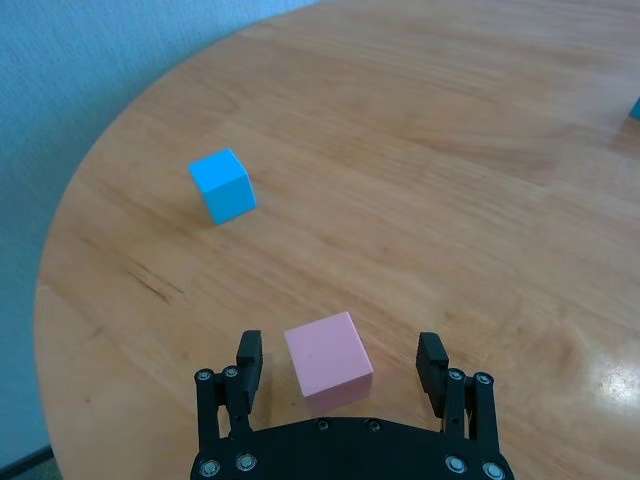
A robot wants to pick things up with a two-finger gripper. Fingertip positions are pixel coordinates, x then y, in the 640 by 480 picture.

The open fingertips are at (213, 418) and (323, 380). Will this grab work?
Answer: No

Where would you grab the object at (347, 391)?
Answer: [[275, 390], [383, 352]]

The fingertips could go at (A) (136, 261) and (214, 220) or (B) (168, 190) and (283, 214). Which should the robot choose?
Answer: B

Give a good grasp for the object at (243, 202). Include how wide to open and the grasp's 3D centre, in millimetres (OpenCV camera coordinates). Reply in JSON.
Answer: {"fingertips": [[189, 213], [261, 179]], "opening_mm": 52, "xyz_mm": [-59, -32, 260]}

